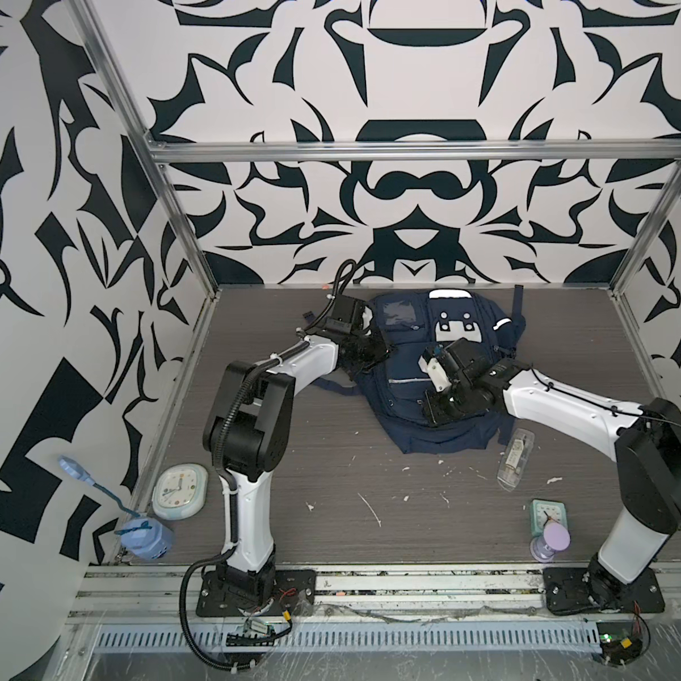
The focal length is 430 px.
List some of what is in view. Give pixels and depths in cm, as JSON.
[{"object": "small green square clock", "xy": [543, 512], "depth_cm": 82.8}, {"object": "round mint alarm clock", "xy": [183, 484], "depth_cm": 85.3}]
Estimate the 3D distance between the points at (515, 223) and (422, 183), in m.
0.285
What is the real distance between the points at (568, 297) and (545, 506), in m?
0.646
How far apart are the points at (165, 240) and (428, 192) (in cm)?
65.1
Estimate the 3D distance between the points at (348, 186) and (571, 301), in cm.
71.0
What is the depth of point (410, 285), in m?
1.291
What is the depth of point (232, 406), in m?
0.480
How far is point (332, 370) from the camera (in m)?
0.737
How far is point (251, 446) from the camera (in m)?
0.536
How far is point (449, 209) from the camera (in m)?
1.104
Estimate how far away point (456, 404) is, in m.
0.760
